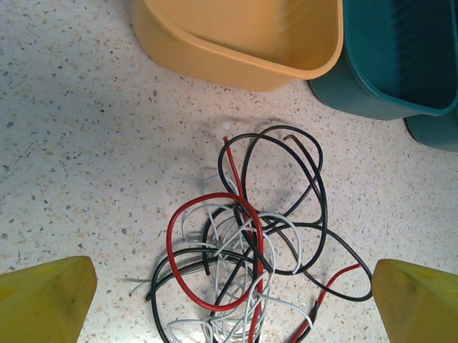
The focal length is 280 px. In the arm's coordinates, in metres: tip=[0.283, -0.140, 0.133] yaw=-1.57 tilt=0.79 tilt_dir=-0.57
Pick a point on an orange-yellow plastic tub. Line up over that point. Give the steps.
Orange-yellow plastic tub: at (256, 46)
Going straight down, the gripper lands at: (153, 243)
Gap right in the image: about 0.084 m
Gap up in the image: about 0.176 m
Image right, in the arm's axes = (cos(yaw), sin(yaw)) = (cos(-1.57), sin(-1.57)) = (0.001, -1.000)
Image up, in the arm's axes = (-sin(yaw), cos(yaw)) = (1.000, 0.001)
Move = gap right * image right + gap up * image up = 0.084 * (0.001, -1.000) + 0.176 * (1.000, 0.001) = (0.176, -0.084) m
Target = tip + move = (0.283, -0.140) + (0.176, -0.084) = (0.459, -0.224) m
Distance to move = sqrt(0.176^2 + (-0.084)^2) = 0.195 m
Lined up before moving (within 0.02 m)? 0.195 >= 0.02, so no
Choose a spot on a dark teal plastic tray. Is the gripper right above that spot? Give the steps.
Dark teal plastic tray: at (395, 71)
Going straight down, the gripper lands at: (153, 243)
Gap right in the image: about 0.279 m
Gap up in the image: about 0.196 m
Image right, in the arm's axes = (cos(yaw), sin(yaw)) = (cos(-1.57), sin(-1.57)) = (0.001, -1.000)
Image up, in the arm's axes = (-sin(yaw), cos(yaw)) = (1.000, 0.001)
Move = gap right * image right + gap up * image up = 0.279 * (0.001, -1.000) + 0.196 * (1.000, 0.001) = (0.196, -0.279) m
Target = tip + move = (0.283, -0.140) + (0.196, -0.279) = (0.479, -0.419) m
Distance to move = sqrt(0.196^2 + (-0.279)^2) = 0.341 m
Lined up (within 0.02 m)? 0.341 >= 0.02, so no
